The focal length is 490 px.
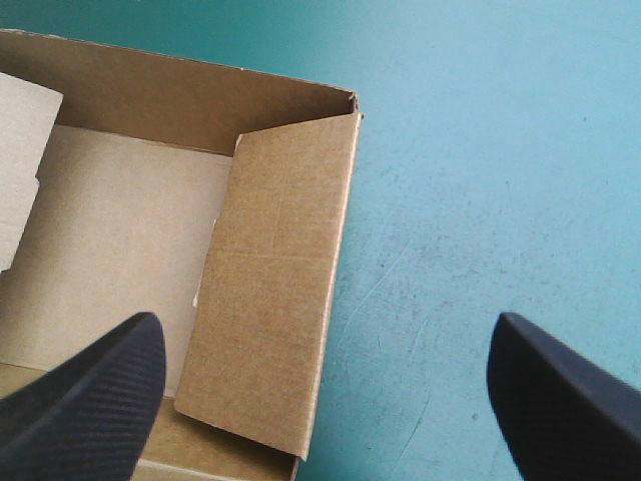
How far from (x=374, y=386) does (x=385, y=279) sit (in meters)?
0.074

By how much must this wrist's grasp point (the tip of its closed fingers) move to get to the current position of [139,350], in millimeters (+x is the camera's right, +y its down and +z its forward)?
(-40, -4, -17)

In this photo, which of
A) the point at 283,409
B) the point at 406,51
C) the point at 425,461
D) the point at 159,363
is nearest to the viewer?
the point at 159,363

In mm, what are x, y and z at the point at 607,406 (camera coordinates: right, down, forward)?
(45, 30, 79)

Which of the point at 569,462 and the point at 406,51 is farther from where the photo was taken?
the point at 406,51

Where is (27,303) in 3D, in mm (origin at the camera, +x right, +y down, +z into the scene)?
(-202, 59, 346)

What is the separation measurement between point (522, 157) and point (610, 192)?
0.069 m

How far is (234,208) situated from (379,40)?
215mm

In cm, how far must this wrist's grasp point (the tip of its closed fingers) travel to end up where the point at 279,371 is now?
12.4

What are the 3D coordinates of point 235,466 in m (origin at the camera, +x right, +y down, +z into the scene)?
(-0.039, 0.116, 0.232)

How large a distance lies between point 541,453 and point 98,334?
0.313 metres

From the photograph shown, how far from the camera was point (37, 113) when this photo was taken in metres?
0.282

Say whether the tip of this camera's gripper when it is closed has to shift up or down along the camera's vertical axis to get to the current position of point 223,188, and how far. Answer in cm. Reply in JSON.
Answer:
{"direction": "up", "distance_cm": 5.4}

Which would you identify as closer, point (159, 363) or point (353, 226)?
point (159, 363)

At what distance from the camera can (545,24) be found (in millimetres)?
429

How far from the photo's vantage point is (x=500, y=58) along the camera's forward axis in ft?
1.370

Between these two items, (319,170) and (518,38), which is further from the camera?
(518,38)

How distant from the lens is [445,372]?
33.9cm

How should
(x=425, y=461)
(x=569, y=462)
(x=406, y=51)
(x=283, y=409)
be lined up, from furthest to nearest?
(x=406, y=51), (x=425, y=461), (x=283, y=409), (x=569, y=462)

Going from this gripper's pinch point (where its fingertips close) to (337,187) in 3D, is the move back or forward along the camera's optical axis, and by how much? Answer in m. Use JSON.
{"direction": "forward", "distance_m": 0.133}

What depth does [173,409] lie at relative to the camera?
0.295 meters

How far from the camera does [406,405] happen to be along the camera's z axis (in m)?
0.333

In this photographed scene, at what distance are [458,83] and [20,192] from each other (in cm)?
32.5

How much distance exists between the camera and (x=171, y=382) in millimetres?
332

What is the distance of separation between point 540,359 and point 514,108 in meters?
0.347

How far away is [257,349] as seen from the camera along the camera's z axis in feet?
0.825

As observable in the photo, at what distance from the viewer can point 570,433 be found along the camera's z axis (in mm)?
87
